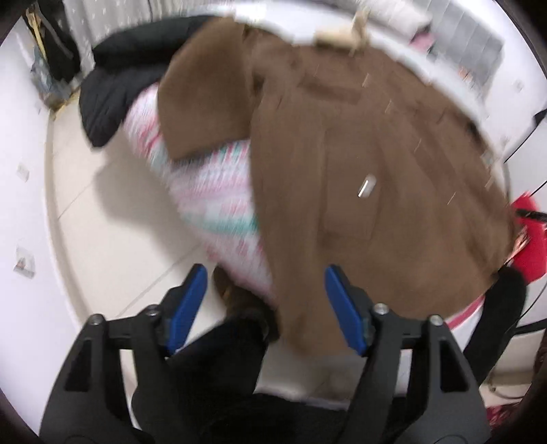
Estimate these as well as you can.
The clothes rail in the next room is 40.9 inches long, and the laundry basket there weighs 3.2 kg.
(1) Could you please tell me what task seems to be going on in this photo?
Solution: A gripper seems to be handling or arranging clothing that is laid out on a surface.
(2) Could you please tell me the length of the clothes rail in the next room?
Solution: The clothes rail in the next room is 40.9 inches long.
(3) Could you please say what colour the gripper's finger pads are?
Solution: Blue
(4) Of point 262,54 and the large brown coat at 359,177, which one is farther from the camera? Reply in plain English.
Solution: point 262,54
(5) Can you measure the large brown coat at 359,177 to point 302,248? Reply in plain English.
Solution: That's roughly 8.8 cm.
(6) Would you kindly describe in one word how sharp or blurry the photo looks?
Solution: Blurry
